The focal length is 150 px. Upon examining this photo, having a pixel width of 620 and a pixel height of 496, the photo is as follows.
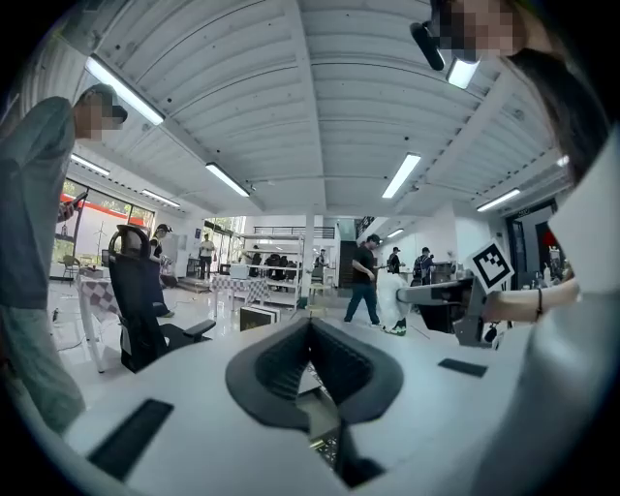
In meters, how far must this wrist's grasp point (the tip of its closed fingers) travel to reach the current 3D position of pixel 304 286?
3.56

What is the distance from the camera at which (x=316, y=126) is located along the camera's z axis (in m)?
1.44

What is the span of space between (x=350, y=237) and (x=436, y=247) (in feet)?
8.99

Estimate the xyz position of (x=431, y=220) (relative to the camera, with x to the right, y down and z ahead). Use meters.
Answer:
(3.633, -0.786, 3.561)

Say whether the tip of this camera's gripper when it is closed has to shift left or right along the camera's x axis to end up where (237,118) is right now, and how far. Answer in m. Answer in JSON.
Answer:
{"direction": "left", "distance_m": 0.944}

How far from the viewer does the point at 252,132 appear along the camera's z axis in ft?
5.56

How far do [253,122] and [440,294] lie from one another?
2396 mm

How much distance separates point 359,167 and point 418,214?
2.69 meters

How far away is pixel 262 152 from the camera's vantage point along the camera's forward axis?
6.954ft

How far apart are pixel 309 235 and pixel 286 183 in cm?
154.1

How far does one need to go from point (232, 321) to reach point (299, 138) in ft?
10.54

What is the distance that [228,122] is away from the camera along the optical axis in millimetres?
1471

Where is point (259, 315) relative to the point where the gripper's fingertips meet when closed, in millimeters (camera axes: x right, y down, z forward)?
(-207, 221, 426)

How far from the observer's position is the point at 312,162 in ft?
7.70

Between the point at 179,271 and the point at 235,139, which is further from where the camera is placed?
the point at 179,271

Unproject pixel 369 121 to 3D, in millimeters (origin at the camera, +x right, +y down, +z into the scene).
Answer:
(772, -1603, 1447)

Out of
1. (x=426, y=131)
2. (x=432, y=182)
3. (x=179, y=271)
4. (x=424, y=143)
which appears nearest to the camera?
(x=426, y=131)

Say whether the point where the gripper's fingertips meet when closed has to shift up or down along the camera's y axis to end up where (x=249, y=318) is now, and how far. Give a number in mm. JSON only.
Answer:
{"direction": "down", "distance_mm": 242}

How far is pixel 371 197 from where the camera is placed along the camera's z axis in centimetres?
339.5

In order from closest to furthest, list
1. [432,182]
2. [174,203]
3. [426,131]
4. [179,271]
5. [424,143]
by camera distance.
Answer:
1. [426,131]
2. [424,143]
3. [432,182]
4. [174,203]
5. [179,271]

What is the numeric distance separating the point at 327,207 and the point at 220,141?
3006mm

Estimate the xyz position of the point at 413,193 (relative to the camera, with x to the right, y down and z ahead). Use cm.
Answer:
(229.0, -118.2, 271.7)

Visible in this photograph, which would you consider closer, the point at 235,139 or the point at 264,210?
the point at 235,139

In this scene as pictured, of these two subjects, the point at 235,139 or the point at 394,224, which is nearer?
the point at 235,139

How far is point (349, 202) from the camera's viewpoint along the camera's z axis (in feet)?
12.63

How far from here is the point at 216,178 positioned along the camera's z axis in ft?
8.95

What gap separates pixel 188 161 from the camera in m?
2.06
